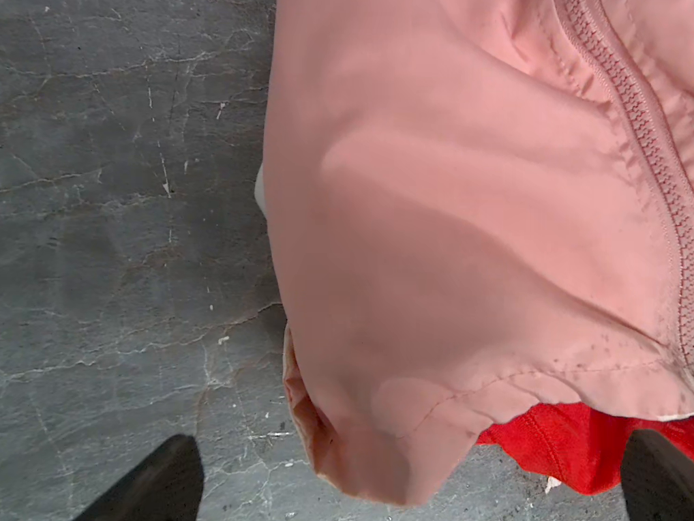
Someone sees this photo directly on a screen. Which half, right or left, should they look at to find the pink jacket at (545, 228)?
right
Where should a highlight box go to cover the pink jacket at (545, 228), left or right?
right
